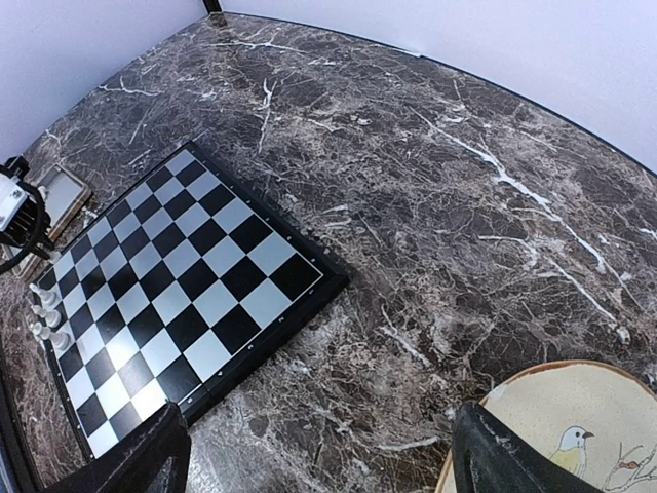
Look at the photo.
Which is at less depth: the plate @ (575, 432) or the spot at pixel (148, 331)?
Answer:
the plate @ (575, 432)
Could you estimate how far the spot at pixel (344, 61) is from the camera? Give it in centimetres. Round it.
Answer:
around 47 centimetres
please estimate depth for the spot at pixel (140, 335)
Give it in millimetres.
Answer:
around 278 millimetres
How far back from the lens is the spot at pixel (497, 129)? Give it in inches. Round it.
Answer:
around 14 inches
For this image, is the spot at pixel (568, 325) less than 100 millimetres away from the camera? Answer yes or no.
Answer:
no
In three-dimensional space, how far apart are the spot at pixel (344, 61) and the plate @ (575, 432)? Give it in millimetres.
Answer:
around 524 millimetres
